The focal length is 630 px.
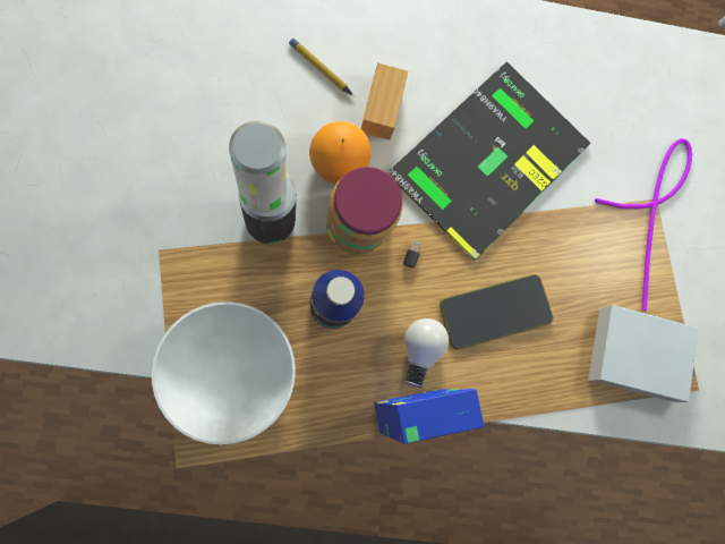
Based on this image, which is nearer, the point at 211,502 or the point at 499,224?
the point at 499,224

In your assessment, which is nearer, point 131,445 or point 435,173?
point 435,173

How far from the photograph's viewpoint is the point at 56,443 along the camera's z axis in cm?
153.3

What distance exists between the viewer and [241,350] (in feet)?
2.627

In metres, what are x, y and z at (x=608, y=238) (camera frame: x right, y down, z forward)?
(0.346, -0.047, 0.891)

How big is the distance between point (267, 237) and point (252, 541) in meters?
0.848

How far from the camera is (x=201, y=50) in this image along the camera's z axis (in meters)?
0.875

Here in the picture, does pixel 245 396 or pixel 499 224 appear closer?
pixel 245 396

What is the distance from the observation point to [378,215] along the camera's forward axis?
29.27 inches

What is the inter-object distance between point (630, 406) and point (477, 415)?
0.317m

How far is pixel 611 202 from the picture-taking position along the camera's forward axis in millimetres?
895

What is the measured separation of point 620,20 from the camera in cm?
96.1

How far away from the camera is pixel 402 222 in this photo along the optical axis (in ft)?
2.828

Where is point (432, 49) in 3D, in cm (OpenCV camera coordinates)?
(10.1, -32.1, 91.6)

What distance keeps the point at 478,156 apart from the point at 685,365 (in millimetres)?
389

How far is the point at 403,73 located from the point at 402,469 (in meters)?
1.082

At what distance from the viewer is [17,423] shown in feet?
5.024
